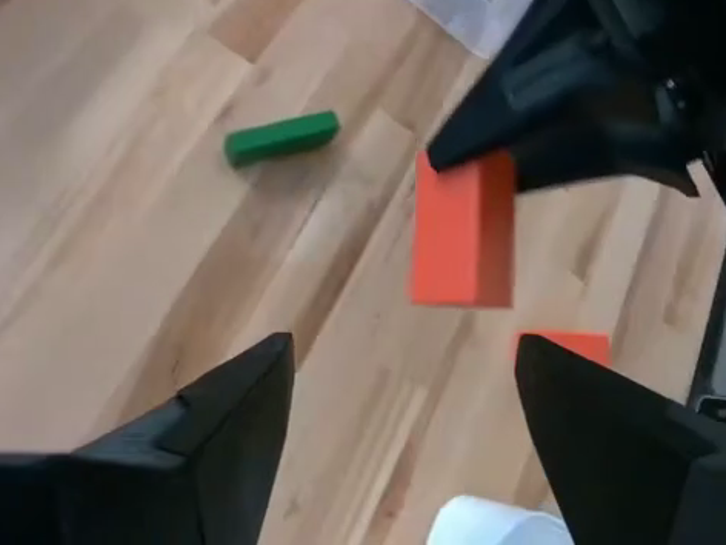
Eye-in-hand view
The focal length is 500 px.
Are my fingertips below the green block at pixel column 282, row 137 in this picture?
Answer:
Yes.
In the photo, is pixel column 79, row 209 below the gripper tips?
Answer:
No.
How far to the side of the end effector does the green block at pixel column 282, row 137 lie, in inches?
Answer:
From here, 3 in to the left.
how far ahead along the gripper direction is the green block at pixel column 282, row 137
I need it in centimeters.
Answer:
Around 23 cm to go.
